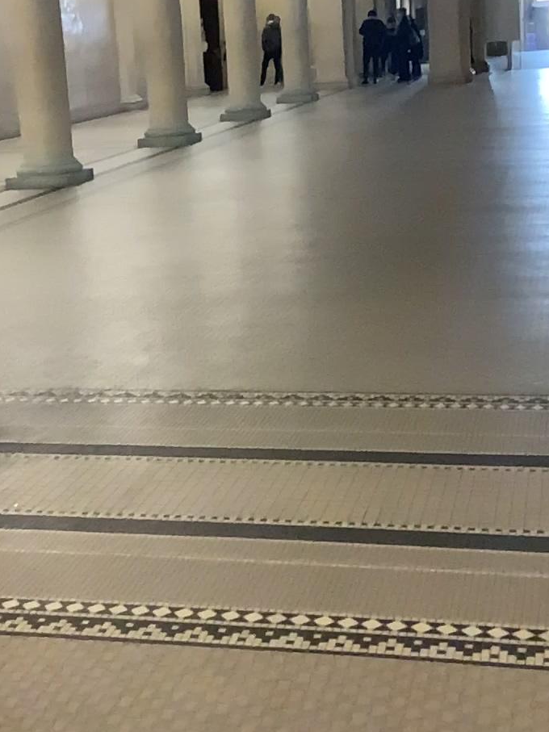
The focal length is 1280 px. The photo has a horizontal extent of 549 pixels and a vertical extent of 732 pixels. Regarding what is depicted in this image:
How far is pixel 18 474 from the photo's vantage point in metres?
4.59

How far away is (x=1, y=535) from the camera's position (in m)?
4.10

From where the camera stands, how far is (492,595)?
3465mm

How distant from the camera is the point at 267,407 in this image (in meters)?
5.02

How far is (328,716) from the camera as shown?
294cm

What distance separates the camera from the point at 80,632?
134 inches

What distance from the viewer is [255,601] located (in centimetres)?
353

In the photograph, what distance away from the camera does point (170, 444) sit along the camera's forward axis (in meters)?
4.79
